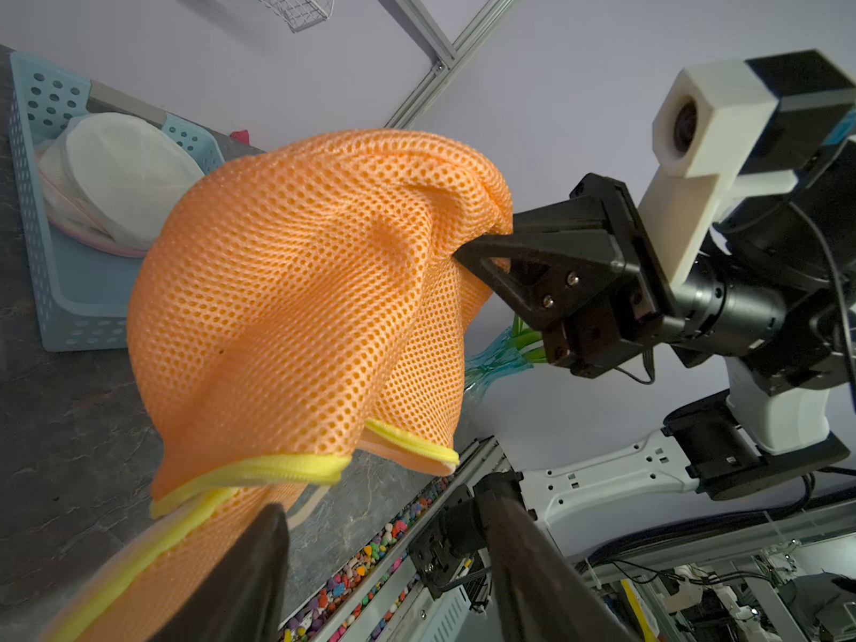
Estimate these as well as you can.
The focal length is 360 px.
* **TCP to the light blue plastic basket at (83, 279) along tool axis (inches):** 11.1
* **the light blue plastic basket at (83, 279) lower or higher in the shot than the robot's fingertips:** higher
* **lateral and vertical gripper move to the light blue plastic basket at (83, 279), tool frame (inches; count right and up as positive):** [-12.2, -1.8]
